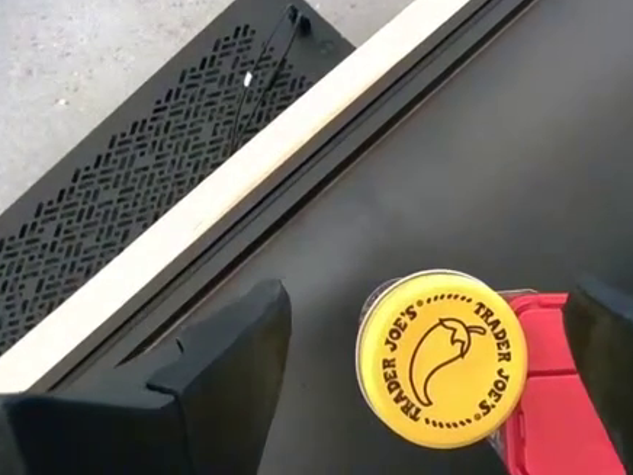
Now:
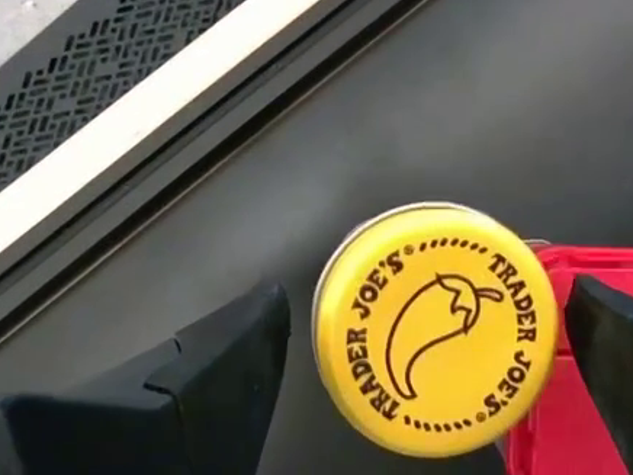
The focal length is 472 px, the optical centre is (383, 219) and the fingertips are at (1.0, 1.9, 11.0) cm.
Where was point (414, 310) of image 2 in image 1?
[426, 343]
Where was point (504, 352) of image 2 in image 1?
[490, 369]
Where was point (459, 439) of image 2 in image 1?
[463, 433]
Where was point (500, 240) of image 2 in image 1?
[480, 292]
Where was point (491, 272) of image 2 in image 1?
[476, 314]
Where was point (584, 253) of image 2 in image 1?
[548, 297]
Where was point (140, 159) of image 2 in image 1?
[207, 243]
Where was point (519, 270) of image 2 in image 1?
[495, 312]
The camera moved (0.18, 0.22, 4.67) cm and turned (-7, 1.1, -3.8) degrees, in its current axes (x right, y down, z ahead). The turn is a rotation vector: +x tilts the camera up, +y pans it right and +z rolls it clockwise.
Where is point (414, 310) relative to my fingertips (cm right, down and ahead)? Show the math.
In image 1: (426, 343)
Lens distortion: small
With the camera's turn undone = (426, 343) rotated by (7, -1.1, 3.8) degrees = (410, 285)
Shift in y = 285 − 310 = -25 px
Pixels from centre = 285 − 219 = 66 px
Depth = (focal length × move down − pixels from centre × move ahead) / shift = (472 × 0.22 − 66 × 4.67) / (-25) = (103.84 − 308.22) / (-25) = -204.38 / (-25) = 8.2 cm
Right of the camera = (x − centre x) × depth / focal length = (414 − 383) × 8.2 / 472 = 0.5 cm
Down from the camera = (y − centre y) × depth / focal length = (310 − 219) × 8.2 / 472 = 1.6 cm
From the fingertips = (right, down, depth) − fingertips = (0.5, 1.6, 8.2) − (1.0, 1.9, 11.0) = (-0.5, -0.3, -2.8) cm
Between the fingers? maybe
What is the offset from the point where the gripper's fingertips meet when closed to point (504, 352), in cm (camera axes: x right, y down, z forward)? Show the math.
In image 1: (490, 369)
Lens distortion: small
With the camera's turn undone = (490, 369) rotated by (7, -1.1, 3.8) degrees = (469, 313)
Shift in y = 313 − 352 = -39 px
Pixels from centre = 313 − 219 = 94 px
Depth = (focal length × move down − pixels from centre × move ahead) / shift = (472 × 0.22 − 94 × 4.67) / (-39) = (103.84 − 438.98) / (-39) = -335.14 / (-39) = 8.6 cm
Right of the camera = (x − centre x) × depth / focal length = (504 − 383) × 8.6 / 472 = 2.2 cm
Down from the camera = (y − centre y) × depth / focal length = (352 − 219) × 8.6 / 472 = 2.4 cm
From the fingertips = (right, down, depth) − fingertips = (2.2, 2.4, 8.6) − (1.0, 1.9, 11.0) = (1.2, 0.5, -2.4) cm
Between the fingers? yes
